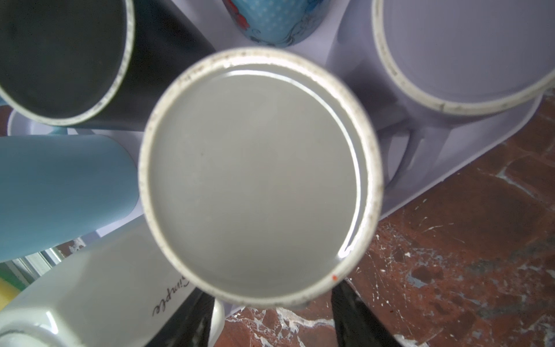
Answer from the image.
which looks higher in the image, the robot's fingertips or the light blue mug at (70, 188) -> The light blue mug at (70, 188).
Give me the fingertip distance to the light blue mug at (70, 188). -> Roughly 0.151 m.
